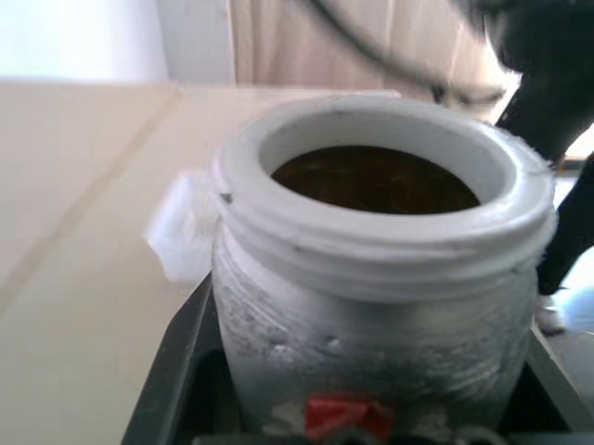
### What's the depth of pixel x=348, y=142 in this frame?
a. 7 centimeters b. 10 centimeters c. 16 centimeters d. 26 centimeters
a.

### Depth estimate for pixel x=96, y=209, please.
a. 78 centimeters b. 37 centimeters
b.

### camera to pixel x=116, y=162 distance pls
a. 45 centimeters b. 85 centimeters c. 23 centimeters d. 162 centimeters
a.

### Of the two, pixel x=19, y=282 and pixel x=83, y=216, which one is farther back?
a. pixel x=19, y=282 b. pixel x=83, y=216
b.

### Distance, pixel x=83, y=216 to pixel x=219, y=332?
a. 23 centimeters b. 36 centimeters c. 9 centimeters d. 15 centimeters
b.

